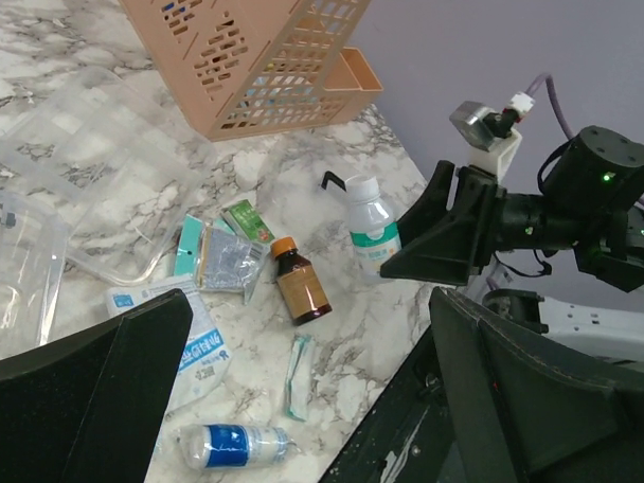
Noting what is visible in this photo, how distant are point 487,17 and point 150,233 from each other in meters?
0.650

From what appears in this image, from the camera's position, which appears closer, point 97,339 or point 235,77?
point 97,339

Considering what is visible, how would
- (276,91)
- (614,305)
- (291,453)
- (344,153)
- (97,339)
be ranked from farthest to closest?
(614,305)
(344,153)
(276,91)
(291,453)
(97,339)

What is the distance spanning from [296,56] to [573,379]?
44.6 cm

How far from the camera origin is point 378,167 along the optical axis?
73.6cm

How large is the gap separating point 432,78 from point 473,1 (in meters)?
0.140

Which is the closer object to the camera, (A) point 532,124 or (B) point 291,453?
(B) point 291,453

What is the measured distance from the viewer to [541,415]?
0.073 metres

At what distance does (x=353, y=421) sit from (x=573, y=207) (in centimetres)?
32.0

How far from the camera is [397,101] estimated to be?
2.757ft

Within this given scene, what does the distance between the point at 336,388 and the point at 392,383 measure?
9.6cm

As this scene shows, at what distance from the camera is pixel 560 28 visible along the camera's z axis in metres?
0.645

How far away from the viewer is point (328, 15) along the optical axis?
0.405 metres

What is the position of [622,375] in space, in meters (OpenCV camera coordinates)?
(0.050, 0.022, 0.068)

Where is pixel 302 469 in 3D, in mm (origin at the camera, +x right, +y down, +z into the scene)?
(-19, 226, 408)

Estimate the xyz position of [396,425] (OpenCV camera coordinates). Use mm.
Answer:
(92, 227, 507)

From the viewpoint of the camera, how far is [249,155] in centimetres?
54.8

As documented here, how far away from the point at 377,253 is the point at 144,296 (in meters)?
0.209

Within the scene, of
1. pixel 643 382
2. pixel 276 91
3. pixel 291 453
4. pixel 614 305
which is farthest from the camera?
pixel 614 305

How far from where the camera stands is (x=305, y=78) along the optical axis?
502 mm

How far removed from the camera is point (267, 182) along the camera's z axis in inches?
21.59

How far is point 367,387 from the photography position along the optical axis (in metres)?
0.505

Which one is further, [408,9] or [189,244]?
[408,9]
